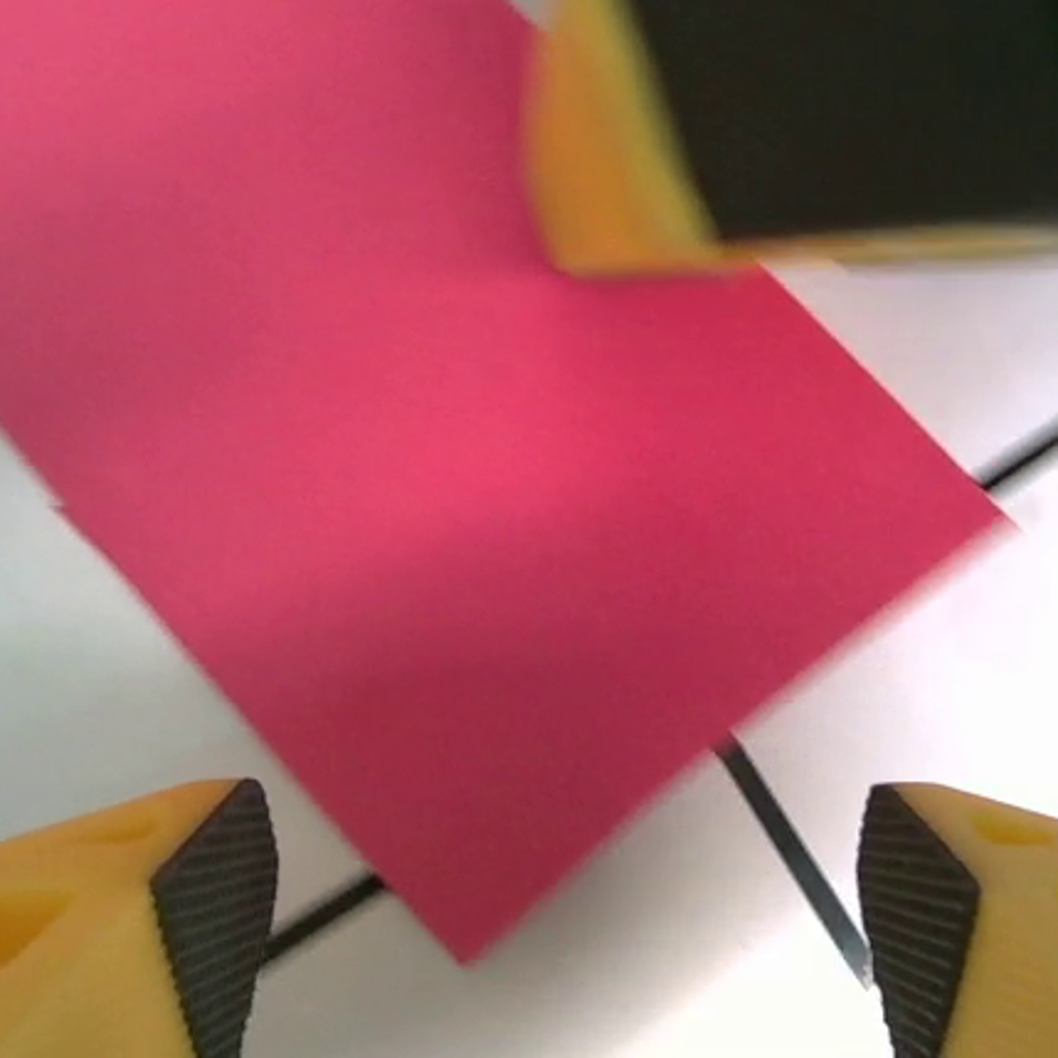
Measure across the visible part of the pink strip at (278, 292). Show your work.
Actual size ≈ 9.8 cm
Edges: (53, 489), (523, 79)
Apparent size = √((523 − 53)² + (489 − 79)²) = 624 px
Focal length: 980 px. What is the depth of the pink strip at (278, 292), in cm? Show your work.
Distance from the camera = focal length × actual size ÷ apparent size = 980 × 9.8 ÷ 624 = 15.4 cm
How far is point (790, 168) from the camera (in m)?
0.080
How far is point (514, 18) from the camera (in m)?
0.164
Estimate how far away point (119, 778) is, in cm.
13.7
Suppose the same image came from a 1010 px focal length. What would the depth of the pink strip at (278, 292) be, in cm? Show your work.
Distance from the camera = focal length × actual size ÷ apparent size = 1010 × 9.8 ÷ 624 = 15.9 cm
